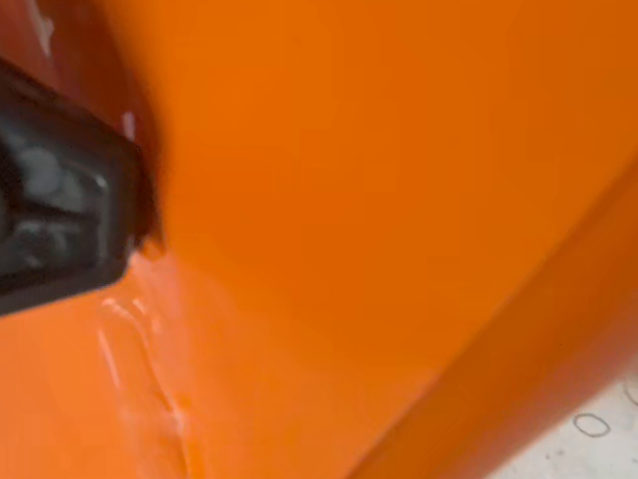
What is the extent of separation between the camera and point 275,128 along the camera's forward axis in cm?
6.4

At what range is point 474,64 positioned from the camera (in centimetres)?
5.2

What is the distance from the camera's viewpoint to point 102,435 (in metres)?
0.10

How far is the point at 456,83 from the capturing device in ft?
0.17

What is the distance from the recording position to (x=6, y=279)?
7.2 cm

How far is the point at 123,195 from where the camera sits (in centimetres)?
6.9

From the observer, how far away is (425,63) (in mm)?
53
